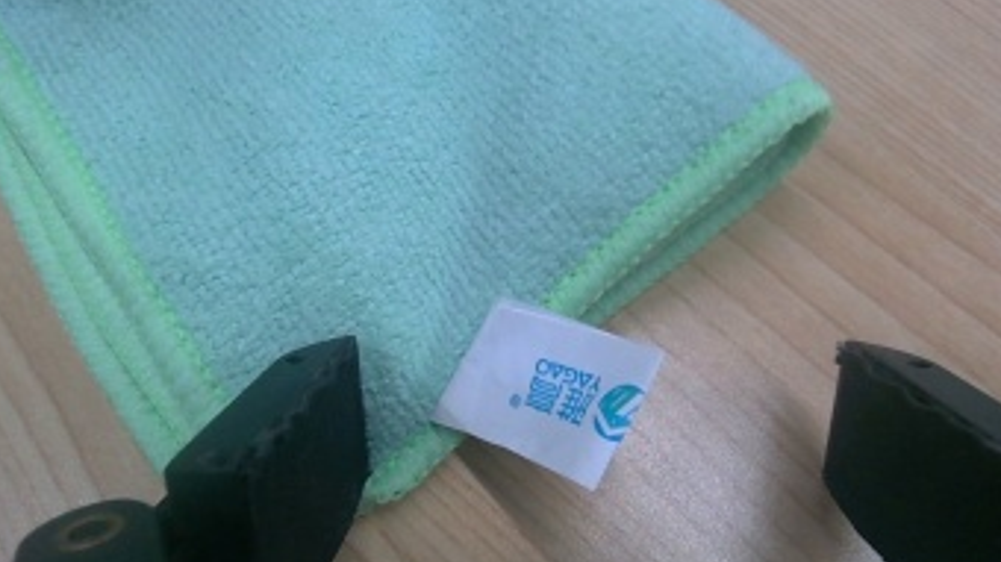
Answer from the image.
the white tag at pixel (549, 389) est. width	2.5 centimetres
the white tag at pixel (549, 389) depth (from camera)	8.8 centimetres
